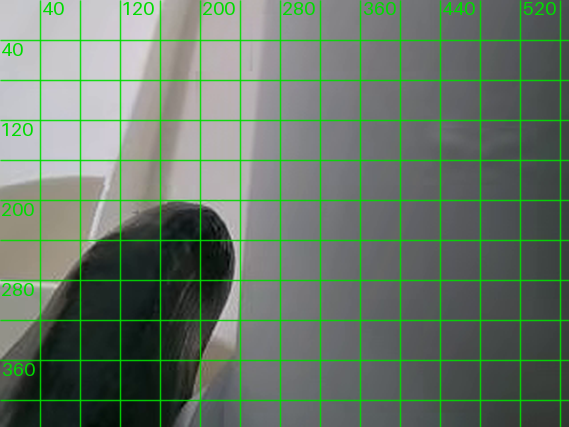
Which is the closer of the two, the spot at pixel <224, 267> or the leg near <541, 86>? The leg near <541, 86>
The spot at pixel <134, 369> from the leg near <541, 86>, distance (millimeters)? 40 mm
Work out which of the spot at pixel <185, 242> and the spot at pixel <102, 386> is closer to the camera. The spot at pixel <102, 386>
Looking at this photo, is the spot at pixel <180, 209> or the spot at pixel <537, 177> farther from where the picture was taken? The spot at pixel <180, 209>
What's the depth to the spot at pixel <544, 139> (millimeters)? 45 mm
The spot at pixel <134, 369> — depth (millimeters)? 63 mm
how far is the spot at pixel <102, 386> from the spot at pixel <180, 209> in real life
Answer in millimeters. 38 mm
